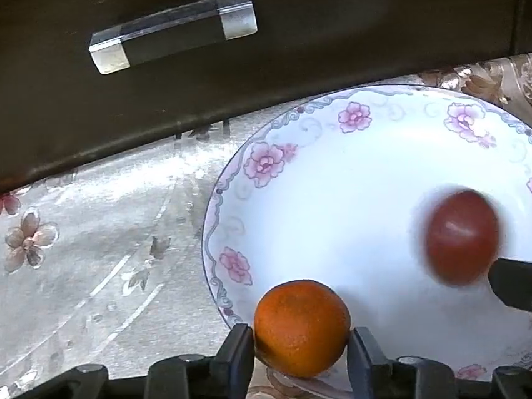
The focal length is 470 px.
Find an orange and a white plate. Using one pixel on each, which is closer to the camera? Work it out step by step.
Orange: at (301, 326), depth ≈ 13.8 cm
White plate: at (361, 195), depth ≈ 24.0 cm
Depths: 13.8 < 24.0
Answer: orange
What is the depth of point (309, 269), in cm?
21.7
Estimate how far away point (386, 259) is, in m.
0.217
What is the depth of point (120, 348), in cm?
21.0
